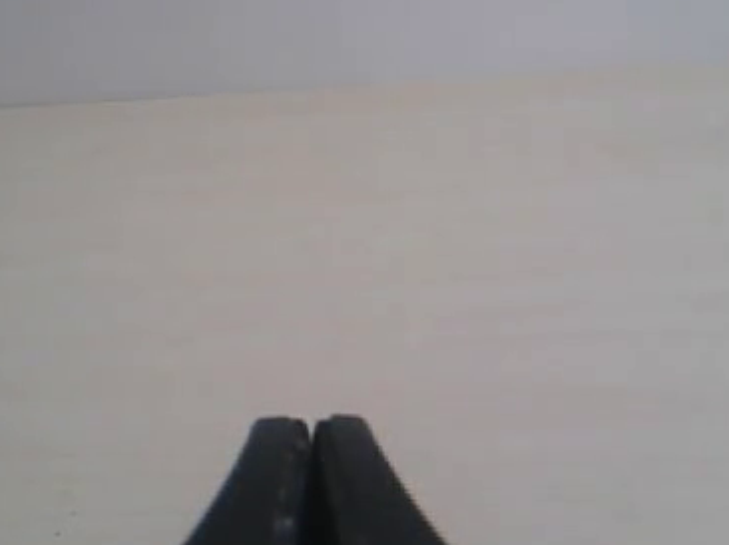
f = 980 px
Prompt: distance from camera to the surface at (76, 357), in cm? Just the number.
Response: 44.4

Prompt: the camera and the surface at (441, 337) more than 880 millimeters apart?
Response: no

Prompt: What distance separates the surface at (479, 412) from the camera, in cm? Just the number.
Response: 41.4

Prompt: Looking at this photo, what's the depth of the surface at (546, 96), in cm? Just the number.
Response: 66.9

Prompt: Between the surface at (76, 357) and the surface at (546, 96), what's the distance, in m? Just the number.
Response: 0.375

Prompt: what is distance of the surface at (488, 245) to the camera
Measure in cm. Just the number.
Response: 51.6

